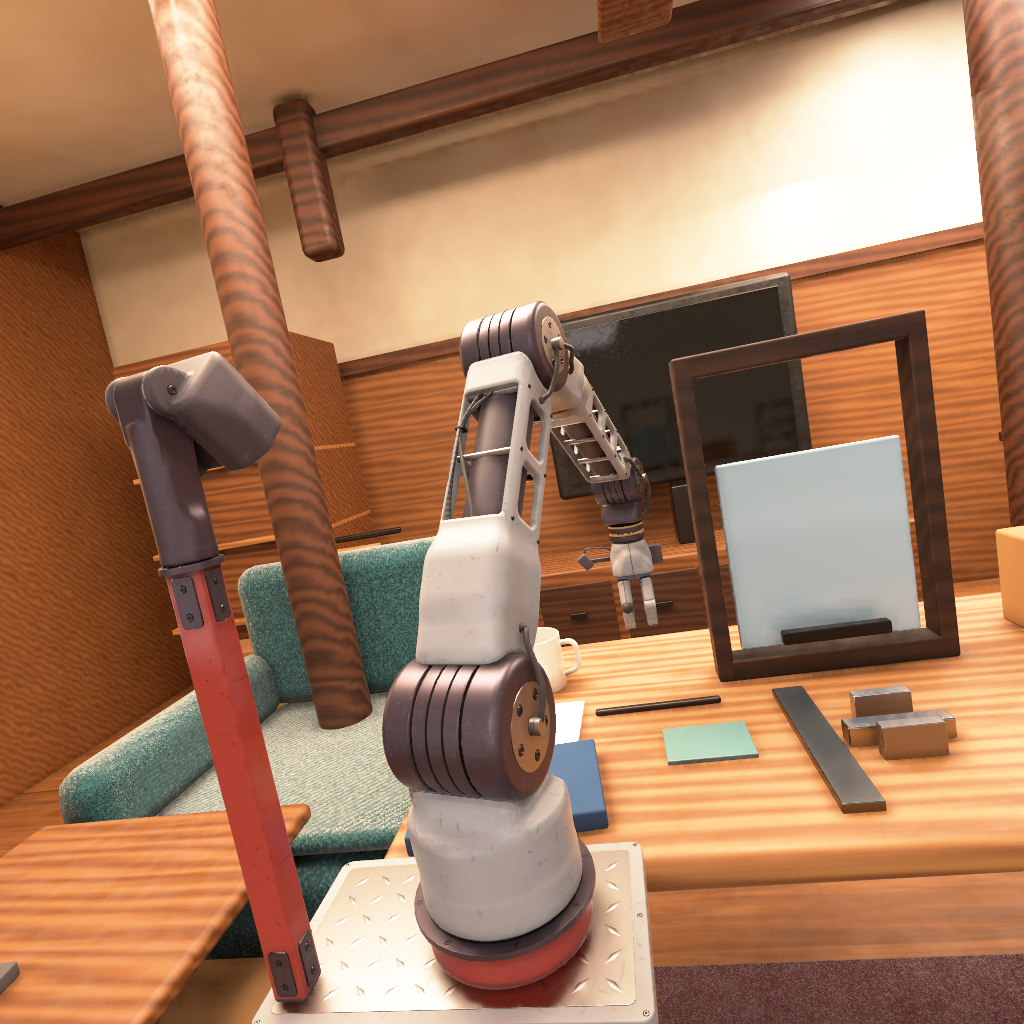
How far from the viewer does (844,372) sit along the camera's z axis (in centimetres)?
336.8

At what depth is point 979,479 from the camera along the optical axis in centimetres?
334.5

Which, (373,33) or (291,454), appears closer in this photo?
(291,454)

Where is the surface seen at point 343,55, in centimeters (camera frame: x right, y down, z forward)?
(-72.8, -197.2, 269.3)

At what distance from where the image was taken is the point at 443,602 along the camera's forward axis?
581mm

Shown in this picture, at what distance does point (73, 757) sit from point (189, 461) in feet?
12.106

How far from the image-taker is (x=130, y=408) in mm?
490

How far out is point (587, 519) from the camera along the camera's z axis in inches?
145.46

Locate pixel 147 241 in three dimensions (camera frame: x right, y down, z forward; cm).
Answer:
(-224.3, -166.5, 383.6)

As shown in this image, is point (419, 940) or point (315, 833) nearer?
point (419, 940)

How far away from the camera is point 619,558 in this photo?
1043mm

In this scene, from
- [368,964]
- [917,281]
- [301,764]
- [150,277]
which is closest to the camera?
[368,964]

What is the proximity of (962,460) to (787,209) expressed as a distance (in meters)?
1.634

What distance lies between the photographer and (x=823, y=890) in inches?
60.83

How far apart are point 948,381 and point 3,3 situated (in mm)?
4322

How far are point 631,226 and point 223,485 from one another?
2.559 m

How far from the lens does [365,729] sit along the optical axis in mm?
1974

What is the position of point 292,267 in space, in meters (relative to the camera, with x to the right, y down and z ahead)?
(-1.311, -1.460, 3.724)

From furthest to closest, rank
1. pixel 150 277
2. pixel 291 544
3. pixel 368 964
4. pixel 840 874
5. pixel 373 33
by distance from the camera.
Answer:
pixel 150 277
pixel 373 33
pixel 291 544
pixel 840 874
pixel 368 964

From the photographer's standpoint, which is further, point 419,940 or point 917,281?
point 917,281

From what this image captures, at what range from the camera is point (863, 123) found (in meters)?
3.170

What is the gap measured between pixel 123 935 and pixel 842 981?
1380 mm

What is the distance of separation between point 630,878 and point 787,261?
136.00 inches
